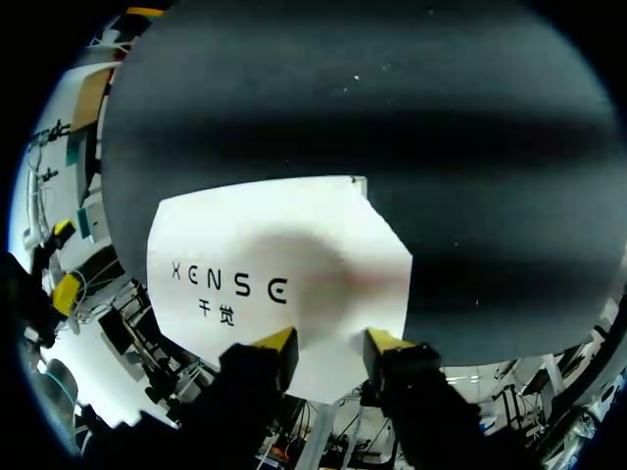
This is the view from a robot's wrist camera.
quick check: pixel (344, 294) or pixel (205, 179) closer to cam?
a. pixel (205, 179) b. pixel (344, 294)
b
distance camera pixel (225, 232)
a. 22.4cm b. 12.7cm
b
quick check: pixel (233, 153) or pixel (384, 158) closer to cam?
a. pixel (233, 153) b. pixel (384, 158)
b
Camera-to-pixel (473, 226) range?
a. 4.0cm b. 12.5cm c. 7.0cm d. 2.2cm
b
